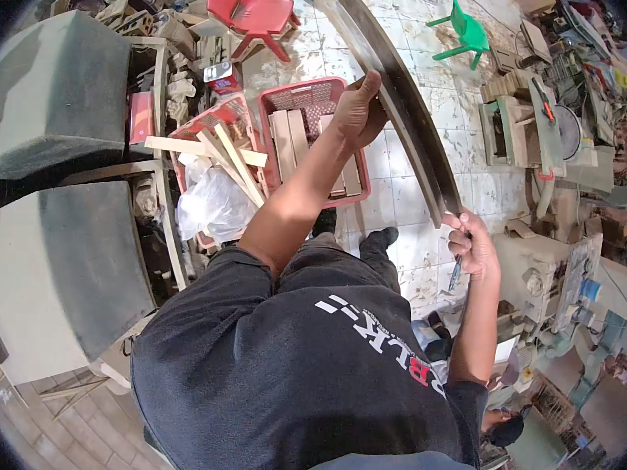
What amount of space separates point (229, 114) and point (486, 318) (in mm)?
1061

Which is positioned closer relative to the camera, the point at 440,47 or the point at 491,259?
the point at 491,259

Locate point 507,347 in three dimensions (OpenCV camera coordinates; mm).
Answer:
(1203, 699, 1027)

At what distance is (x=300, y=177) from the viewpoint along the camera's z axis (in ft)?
1.174

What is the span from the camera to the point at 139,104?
0.667m

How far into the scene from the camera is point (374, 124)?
1.139 ft

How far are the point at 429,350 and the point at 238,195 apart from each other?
1375mm

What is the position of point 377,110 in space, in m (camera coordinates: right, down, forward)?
(0.098, -0.196, 0.334)

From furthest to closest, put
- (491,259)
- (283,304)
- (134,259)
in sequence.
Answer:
(134,259) > (491,259) > (283,304)

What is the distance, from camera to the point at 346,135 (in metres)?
0.335

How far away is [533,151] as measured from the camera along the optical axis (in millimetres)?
976

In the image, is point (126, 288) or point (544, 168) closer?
point (126, 288)

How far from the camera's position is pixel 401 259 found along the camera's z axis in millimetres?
1471

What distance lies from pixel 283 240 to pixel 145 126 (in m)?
0.783

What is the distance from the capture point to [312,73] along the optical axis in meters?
1.252

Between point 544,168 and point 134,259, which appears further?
point 544,168

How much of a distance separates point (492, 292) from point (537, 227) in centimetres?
190.1

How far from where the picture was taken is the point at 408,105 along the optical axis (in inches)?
12.24

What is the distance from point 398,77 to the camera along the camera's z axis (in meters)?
0.288

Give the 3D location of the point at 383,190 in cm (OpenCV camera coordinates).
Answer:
(41.4, -26.5, 139.3)

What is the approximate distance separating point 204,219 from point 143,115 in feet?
1.675

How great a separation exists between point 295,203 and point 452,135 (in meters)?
1.471

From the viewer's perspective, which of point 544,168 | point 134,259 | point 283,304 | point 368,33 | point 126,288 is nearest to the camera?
point 283,304
